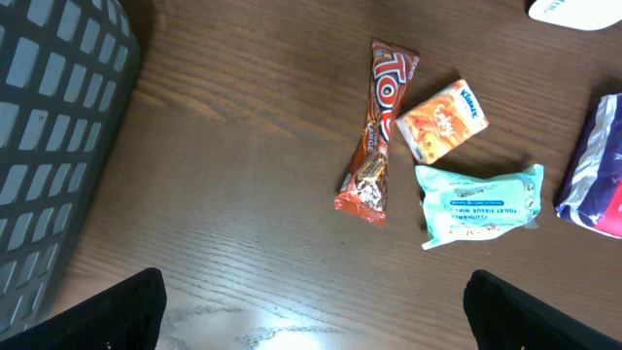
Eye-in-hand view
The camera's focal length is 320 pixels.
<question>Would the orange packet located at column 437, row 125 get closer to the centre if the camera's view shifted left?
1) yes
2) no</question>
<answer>2)</answer>
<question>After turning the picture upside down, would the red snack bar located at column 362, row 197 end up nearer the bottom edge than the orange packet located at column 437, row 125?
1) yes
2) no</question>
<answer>2)</answer>
